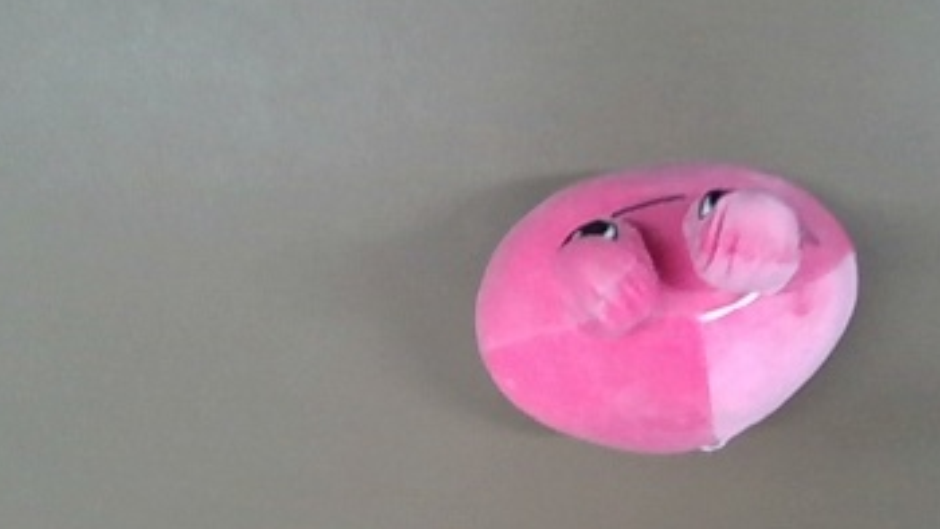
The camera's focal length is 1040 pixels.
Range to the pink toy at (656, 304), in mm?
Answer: 454mm.
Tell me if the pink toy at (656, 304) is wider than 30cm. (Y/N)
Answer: N.
